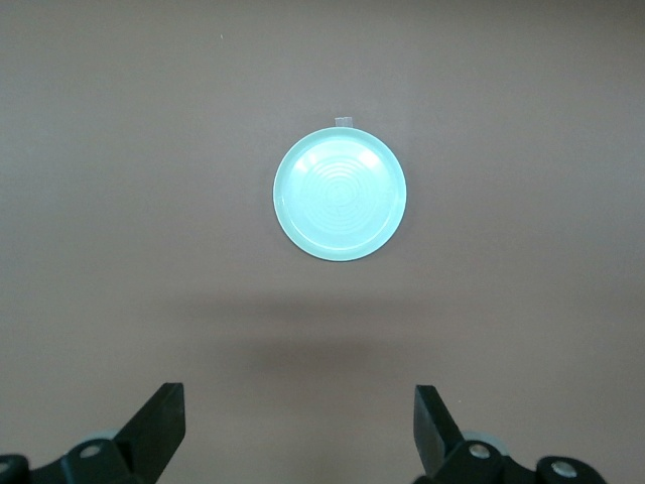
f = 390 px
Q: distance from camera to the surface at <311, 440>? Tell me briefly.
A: 594 millimeters, roughly.
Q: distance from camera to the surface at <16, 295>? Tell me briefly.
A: 567 millimeters, roughly.
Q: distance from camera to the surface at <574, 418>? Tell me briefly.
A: 595 millimeters, roughly.
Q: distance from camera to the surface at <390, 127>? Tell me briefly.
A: 551 millimeters, roughly.
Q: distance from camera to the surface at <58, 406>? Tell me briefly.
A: 584 millimeters, roughly.
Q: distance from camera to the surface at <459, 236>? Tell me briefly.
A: 566 millimeters, roughly.
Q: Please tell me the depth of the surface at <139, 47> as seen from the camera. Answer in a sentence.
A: The depth is 536 millimeters.
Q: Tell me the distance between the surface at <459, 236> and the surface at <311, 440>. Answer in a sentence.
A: I'd say 378 millimeters.
